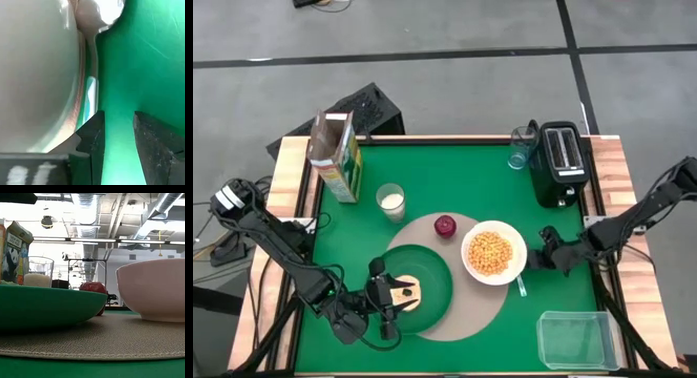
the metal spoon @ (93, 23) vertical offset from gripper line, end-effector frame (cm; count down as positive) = -5.6
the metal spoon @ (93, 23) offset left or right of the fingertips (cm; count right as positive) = -1.7
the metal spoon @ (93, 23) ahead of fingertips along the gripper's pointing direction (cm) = 1.8
